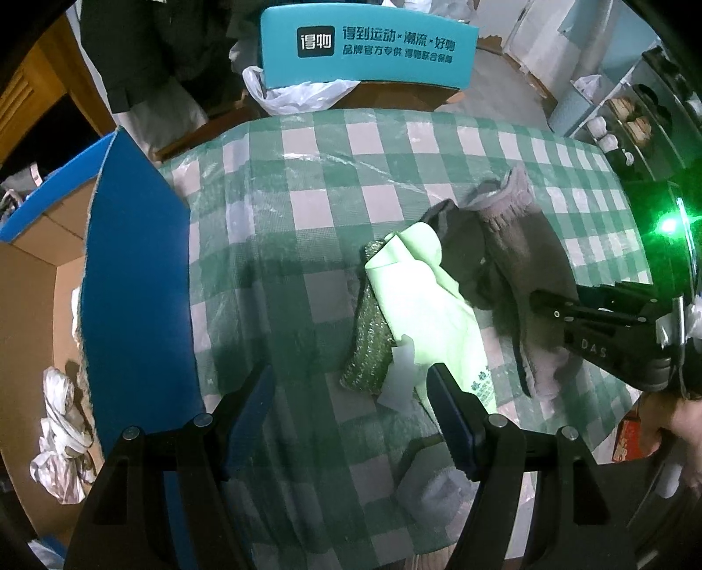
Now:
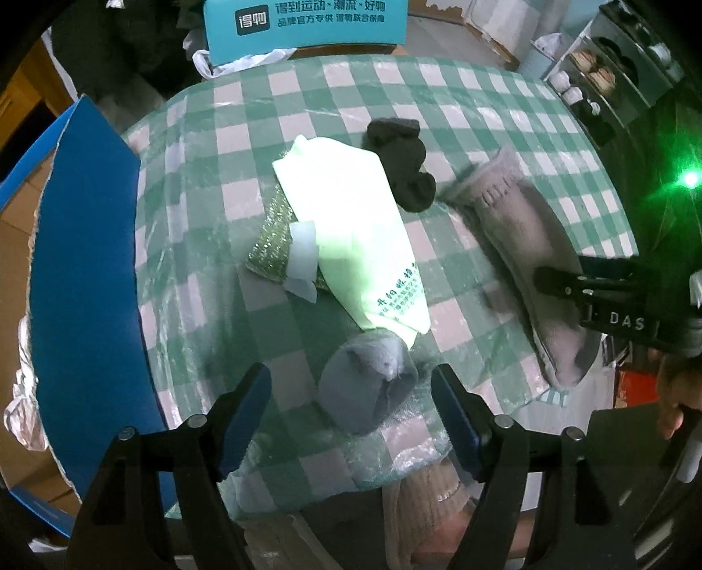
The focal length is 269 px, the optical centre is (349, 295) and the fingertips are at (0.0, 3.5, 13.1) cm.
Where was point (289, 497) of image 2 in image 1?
[356, 566]
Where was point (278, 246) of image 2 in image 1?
[374, 364]
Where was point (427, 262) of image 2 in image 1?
[496, 368]
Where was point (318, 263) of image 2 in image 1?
[413, 383]
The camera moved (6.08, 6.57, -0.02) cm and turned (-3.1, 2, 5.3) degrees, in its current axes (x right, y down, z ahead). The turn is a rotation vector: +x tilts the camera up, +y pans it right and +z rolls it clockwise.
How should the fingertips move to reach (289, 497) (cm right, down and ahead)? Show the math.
Same point in image 1: (356, 566)
Lens distortion: too large to triangulate
Estimated depth ≈ 14.1 cm
Right of the camera ≈ -4.1 cm
Down from the camera ≈ 13.7 cm
From the fingertips = (right, down, depth) − fingertips = (-4.1, 13.7, 14.1) − (0.0, 3.5, 13.1) = (-4.1, 10.2, 1.0) cm
Would closing now pinch that exact spot? no
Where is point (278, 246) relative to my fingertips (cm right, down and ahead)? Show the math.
Same point in image 1: (374, 364)
Lens distortion: small
Without the rotation = (374, 364) rotated by (3.1, -2, -5.3) degrees = (370, 346)
Disparity in y = 346 − 246 = 100 px
Pixels from centre = 346 − 295 = 51 px
Depth = (focal length × move down − pixels from centre × move ahead) ÷ disparity = (269 × 6.57 − 51 × (-0.02)) ÷ 100 = (1767.33 − (-1.02)) ÷ 100 = 1768.35 ÷ 100 = 17.7 cm
Right of the camera ≈ -4.8 cm
Down from the camera ≈ -3.4 cm
From the fingertips = (right, down, depth) − fingertips = (-4.8, -3.4, 17.7) − (0.0, 3.5, 13.1) = (-4.8, -6.9, 4.6) cm
Would closing now pinch that exact spot? no
